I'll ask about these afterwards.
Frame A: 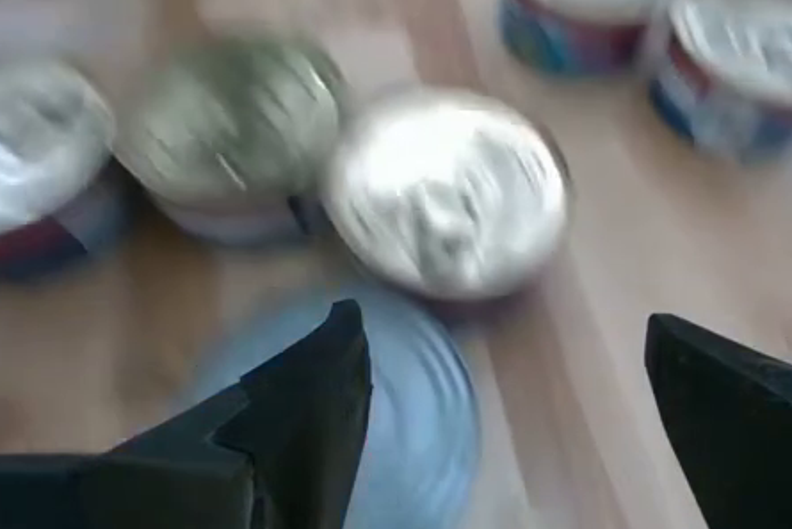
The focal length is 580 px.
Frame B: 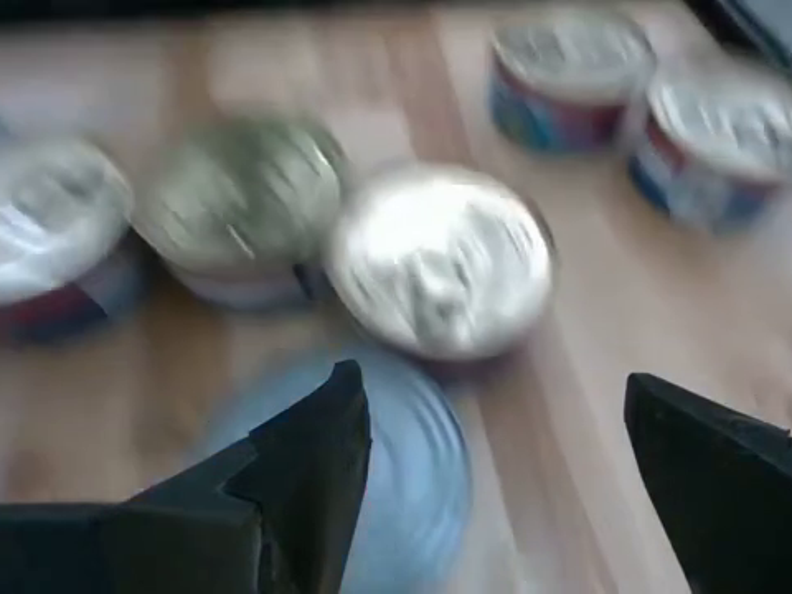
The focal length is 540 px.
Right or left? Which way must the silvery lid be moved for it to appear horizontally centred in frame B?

Right.

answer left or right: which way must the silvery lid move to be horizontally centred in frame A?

Right.

